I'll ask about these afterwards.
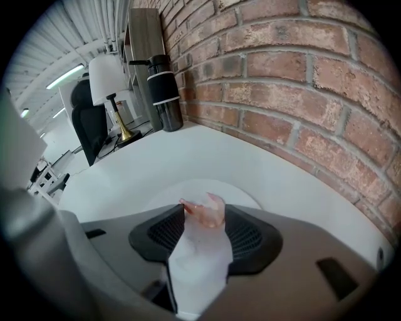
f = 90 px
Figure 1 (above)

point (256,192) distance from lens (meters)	0.122
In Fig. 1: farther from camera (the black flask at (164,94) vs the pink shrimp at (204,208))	black flask
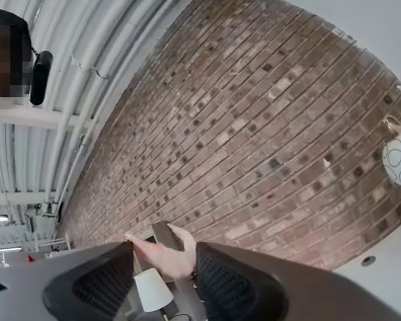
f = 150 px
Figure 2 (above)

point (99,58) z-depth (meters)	1.056
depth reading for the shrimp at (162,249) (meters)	0.109
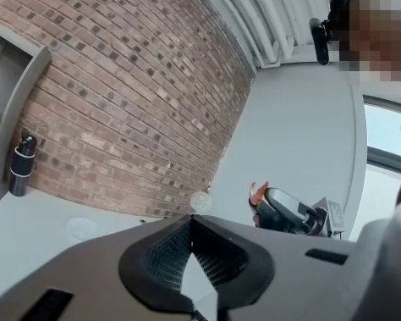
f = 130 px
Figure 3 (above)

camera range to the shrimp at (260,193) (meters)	0.211
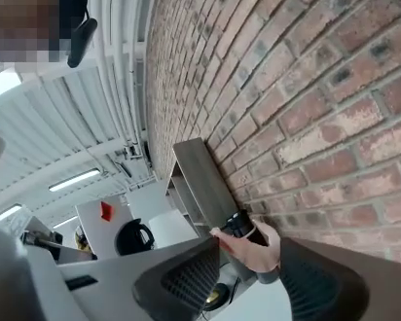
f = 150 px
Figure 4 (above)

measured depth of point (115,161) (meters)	3.429
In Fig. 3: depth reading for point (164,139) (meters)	0.764
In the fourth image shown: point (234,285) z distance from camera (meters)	0.453
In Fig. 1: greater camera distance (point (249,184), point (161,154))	point (161,154)
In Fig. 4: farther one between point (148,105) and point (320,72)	point (148,105)
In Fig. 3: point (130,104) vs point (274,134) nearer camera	point (130,104)
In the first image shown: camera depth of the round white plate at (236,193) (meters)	0.116
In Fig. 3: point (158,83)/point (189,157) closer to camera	point (158,83)
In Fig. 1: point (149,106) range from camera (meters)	0.338
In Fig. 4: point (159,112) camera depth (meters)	1.266
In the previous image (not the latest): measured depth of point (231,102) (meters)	1.141
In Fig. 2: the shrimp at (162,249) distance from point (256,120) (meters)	0.703
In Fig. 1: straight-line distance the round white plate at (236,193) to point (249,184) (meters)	0.035
